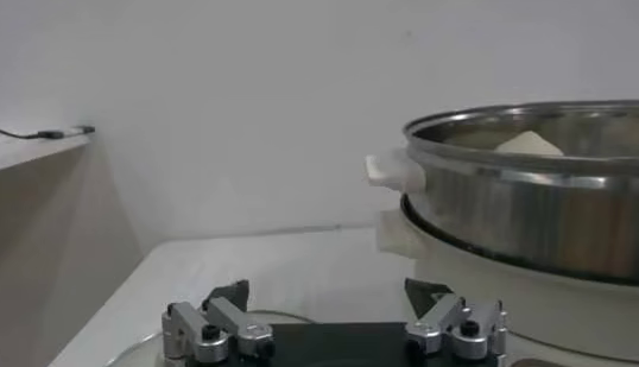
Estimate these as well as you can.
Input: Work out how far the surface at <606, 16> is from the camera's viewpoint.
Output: Depth: 637 mm.
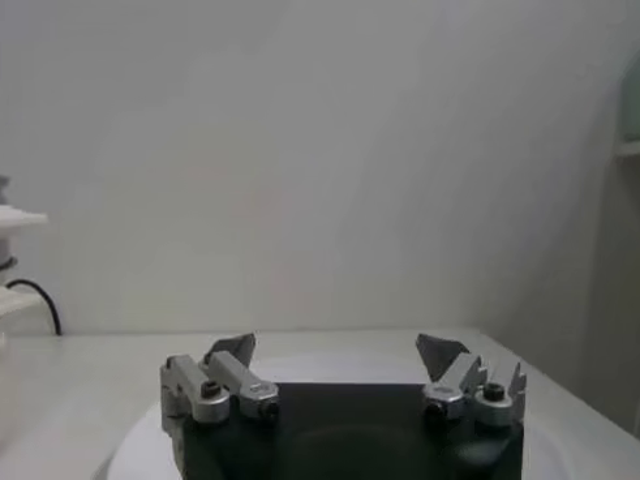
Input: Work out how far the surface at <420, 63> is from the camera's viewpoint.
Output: Depth: 635 mm.
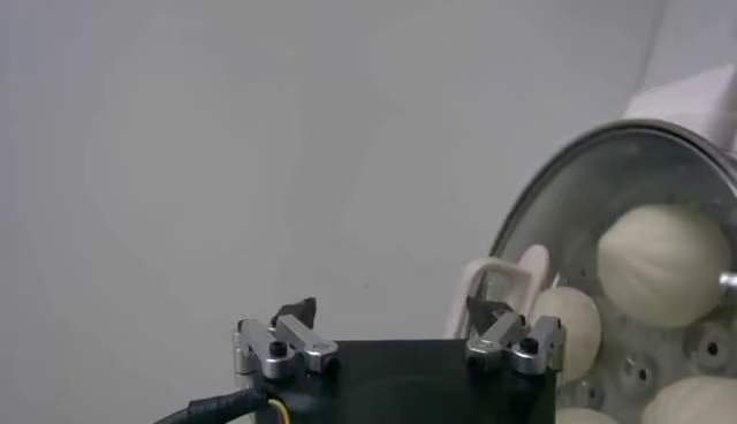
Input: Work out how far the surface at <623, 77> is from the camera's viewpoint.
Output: Depth: 578 mm.
